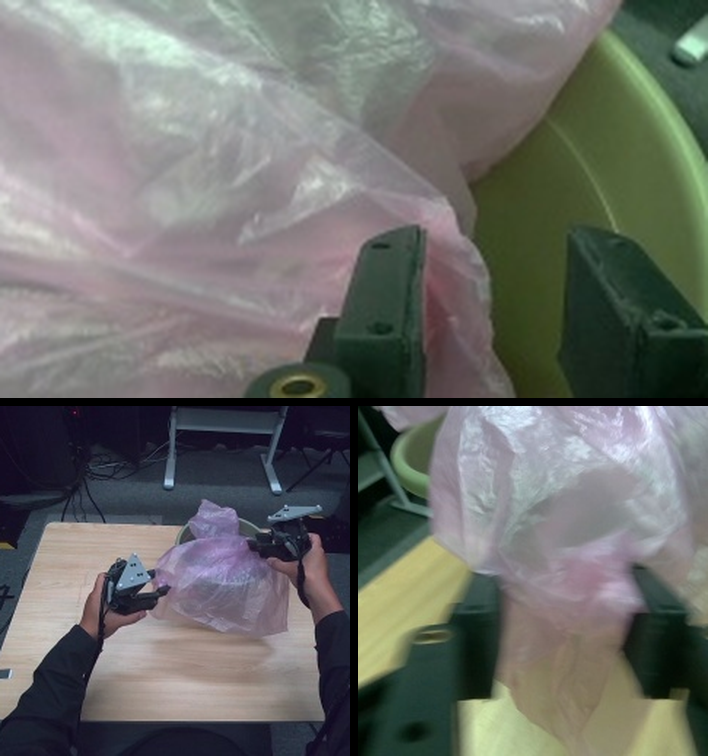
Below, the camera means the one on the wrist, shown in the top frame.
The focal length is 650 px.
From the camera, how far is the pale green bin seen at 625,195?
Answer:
About 16.9 centimetres.
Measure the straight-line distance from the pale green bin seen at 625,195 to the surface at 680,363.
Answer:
roughly 11.0 centimetres
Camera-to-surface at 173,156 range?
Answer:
It's about 12.7 centimetres away.
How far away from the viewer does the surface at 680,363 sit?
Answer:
Somewhere near 6.7 centimetres.
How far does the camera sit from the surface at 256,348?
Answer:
The camera is 12.3 centimetres from the surface at 256,348.
